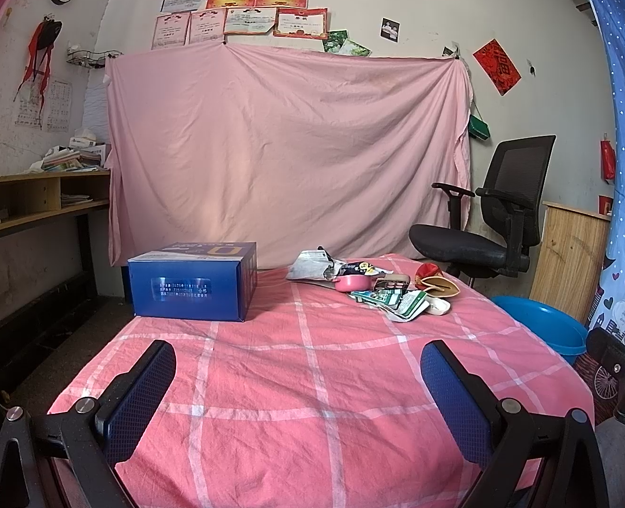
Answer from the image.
[request] Which of point <387, 288> and point <377, 145> is at the front, depth-wise? Tell me briefly.
[reply] Comparing point <387, 288> with point <377, 145>, the nearer to the camera is point <387, 288>.
[request] How far into the scene is point <394, 217>, counting from the camera? Tell me briefly.
[reply] The distance from the camera to point <394, 217> is 1.41 m.
[request] Point <431, 98> or point <511, 163>, which one's closer? Tell me briefly.
[reply] Checking point <511, 163> against point <431, 98>, the one with less depth is point <511, 163>.
[request] In this picture, how far from the camera is point <250, 61>? Tell me briefly.
[reply] The depth of point <250, 61> is 1.17 m.
[request] For this image, determine the depth of point <422, 112>. Tell me briefly.
[reply] The distance from the camera to point <422, 112> is 1.31 m.
